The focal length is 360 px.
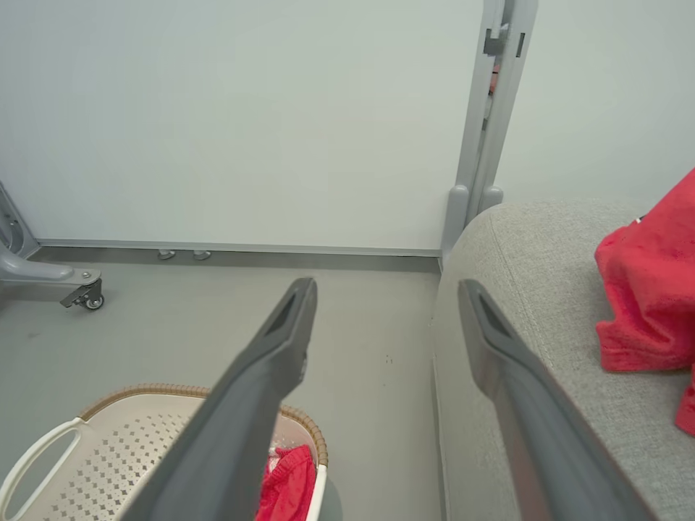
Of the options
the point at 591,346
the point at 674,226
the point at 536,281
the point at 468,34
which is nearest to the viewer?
the point at 674,226

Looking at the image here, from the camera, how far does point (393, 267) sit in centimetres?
85.0

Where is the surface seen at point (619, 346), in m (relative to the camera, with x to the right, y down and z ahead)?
(0.168, 0.054, 0.205)

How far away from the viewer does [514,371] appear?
0.240 feet

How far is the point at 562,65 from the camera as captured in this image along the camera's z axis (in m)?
0.544

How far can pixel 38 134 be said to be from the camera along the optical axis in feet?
2.252

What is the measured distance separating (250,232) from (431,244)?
39.3 cm

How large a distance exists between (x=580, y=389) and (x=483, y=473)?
0.098m

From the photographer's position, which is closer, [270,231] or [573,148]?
[573,148]

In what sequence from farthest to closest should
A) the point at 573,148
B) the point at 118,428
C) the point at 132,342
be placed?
1. the point at 132,342
2. the point at 573,148
3. the point at 118,428

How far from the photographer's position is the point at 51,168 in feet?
2.392

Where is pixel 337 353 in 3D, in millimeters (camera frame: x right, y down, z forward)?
(-19, 171, 652)

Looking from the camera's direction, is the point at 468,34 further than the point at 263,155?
No

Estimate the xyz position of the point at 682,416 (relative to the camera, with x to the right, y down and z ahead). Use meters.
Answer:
(0.184, 0.086, 0.177)

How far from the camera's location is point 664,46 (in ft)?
1.672

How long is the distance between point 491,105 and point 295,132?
35.1cm

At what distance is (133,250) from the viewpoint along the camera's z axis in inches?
36.55

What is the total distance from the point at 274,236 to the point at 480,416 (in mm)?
600

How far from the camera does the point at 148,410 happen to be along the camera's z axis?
449 mm

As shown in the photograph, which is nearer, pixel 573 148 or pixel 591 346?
pixel 591 346

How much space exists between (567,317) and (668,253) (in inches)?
3.39

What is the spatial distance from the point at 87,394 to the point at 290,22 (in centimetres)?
68.6

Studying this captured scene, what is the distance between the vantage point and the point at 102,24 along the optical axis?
570mm
